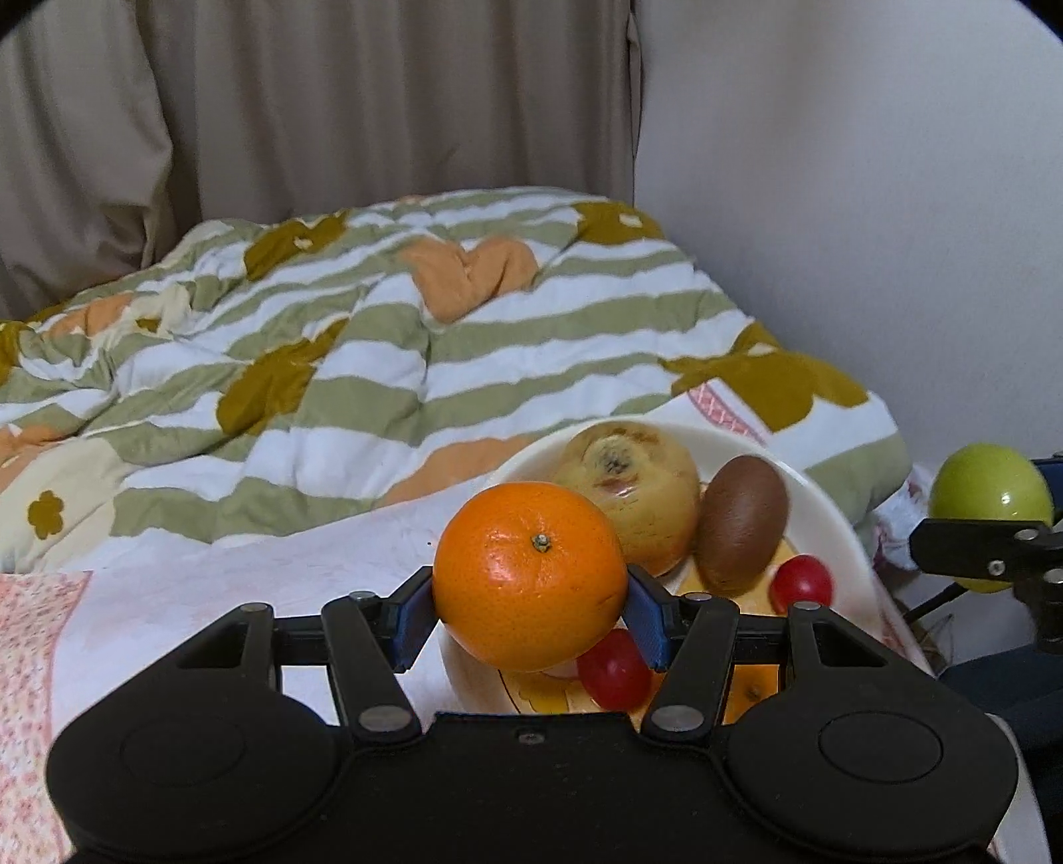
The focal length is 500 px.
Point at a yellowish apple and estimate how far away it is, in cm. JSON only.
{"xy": [628, 496], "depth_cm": 19.2}
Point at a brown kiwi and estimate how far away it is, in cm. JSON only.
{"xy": [741, 526], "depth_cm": 20.1}
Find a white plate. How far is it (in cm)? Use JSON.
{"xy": [823, 525], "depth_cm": 22.3}
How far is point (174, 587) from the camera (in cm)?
22.9
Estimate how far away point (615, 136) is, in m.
1.036
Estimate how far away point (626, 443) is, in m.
0.204
